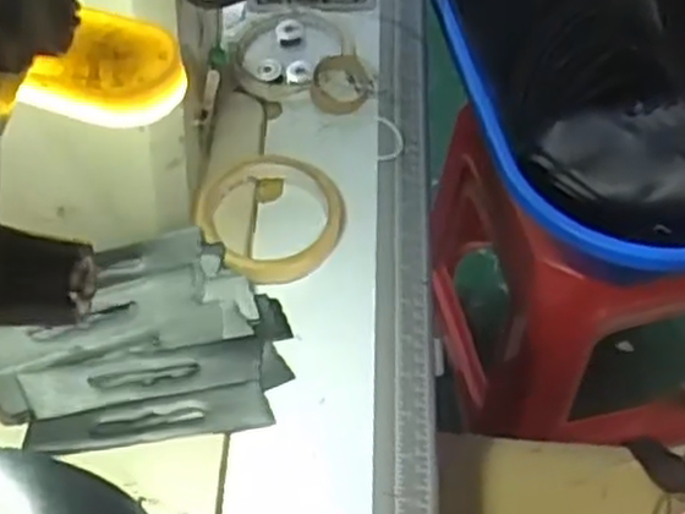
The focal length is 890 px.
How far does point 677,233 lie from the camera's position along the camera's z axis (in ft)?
2.27

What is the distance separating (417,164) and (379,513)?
25.5 centimetres

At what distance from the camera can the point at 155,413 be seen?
490 mm

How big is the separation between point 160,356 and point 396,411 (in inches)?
5.34

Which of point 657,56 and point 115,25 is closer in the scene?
point 115,25

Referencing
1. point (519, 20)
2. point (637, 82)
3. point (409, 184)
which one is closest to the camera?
point (409, 184)

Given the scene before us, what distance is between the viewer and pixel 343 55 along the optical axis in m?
0.65

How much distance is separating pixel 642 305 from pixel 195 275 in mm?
533

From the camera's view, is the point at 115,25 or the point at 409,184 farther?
the point at 409,184

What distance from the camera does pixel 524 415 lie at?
1.05 meters

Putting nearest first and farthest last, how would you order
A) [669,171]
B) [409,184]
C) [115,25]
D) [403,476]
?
[115,25] < [403,476] < [409,184] < [669,171]

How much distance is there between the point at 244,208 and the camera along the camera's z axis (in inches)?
23.14

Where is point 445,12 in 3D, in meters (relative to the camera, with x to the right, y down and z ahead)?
(0.092, -0.217, 0.793)

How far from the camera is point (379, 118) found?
0.62 metres

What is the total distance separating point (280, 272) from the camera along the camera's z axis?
54.1cm

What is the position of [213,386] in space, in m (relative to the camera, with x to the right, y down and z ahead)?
(-0.072, 0.072, 0.500)

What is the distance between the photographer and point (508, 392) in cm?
106.9

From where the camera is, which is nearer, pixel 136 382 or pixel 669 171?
pixel 136 382

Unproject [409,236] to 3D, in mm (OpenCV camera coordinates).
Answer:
(43, -13, 576)

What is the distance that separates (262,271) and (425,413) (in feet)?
0.42

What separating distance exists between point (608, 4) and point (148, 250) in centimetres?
54.0

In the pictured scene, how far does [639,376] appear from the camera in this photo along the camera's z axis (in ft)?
4.21

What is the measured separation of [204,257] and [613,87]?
0.45 metres
